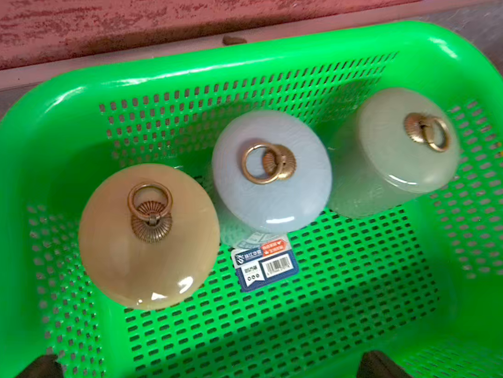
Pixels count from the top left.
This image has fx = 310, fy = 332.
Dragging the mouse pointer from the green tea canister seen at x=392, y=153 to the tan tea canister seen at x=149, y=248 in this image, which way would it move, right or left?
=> Left.
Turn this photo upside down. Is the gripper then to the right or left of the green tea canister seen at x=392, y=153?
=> Right.
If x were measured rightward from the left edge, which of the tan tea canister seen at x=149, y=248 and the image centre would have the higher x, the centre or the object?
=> The centre.
